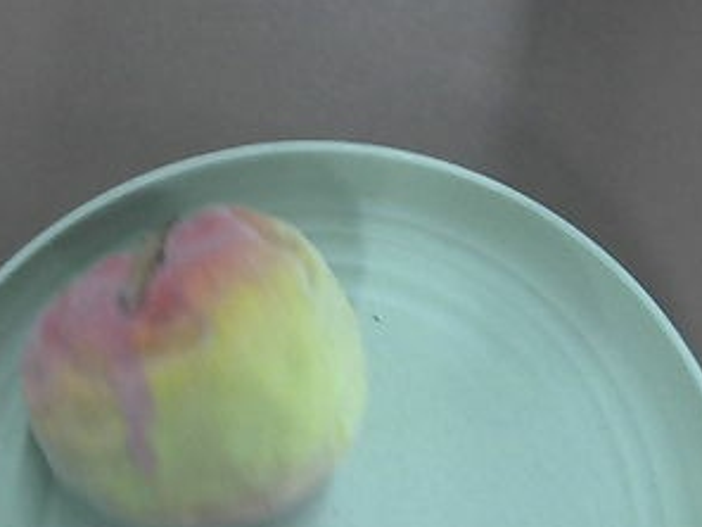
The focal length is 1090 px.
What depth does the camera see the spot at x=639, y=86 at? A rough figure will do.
32 centimeters
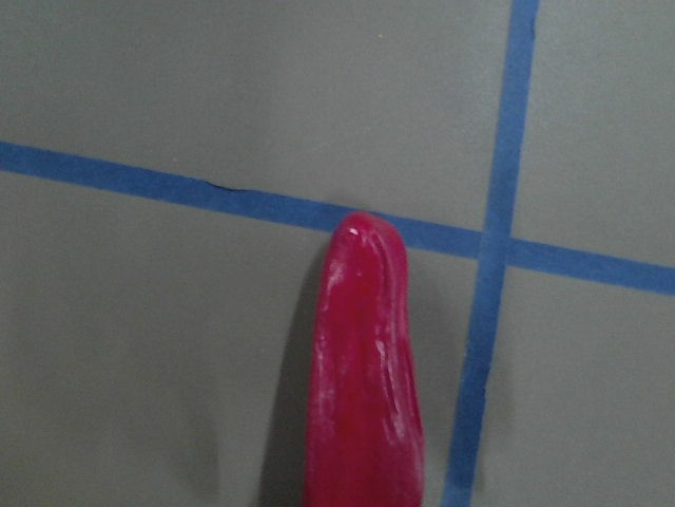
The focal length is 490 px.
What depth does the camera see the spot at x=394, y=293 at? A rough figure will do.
15 centimeters
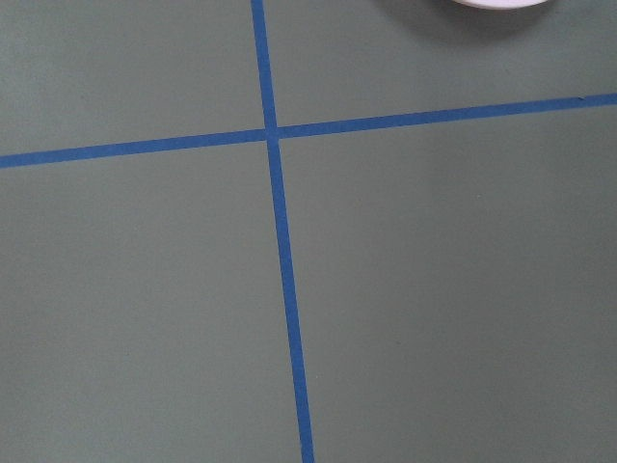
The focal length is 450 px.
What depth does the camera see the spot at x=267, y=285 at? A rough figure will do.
37 centimeters
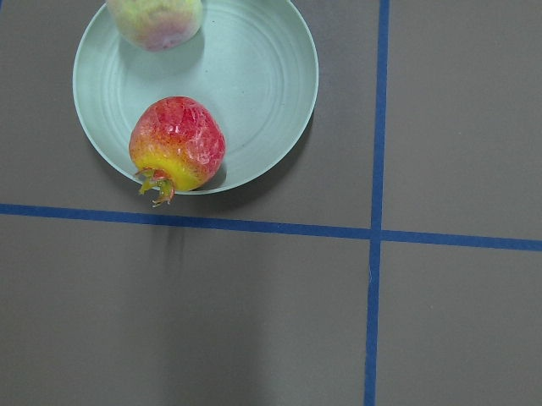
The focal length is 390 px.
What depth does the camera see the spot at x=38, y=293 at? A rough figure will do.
37 centimeters
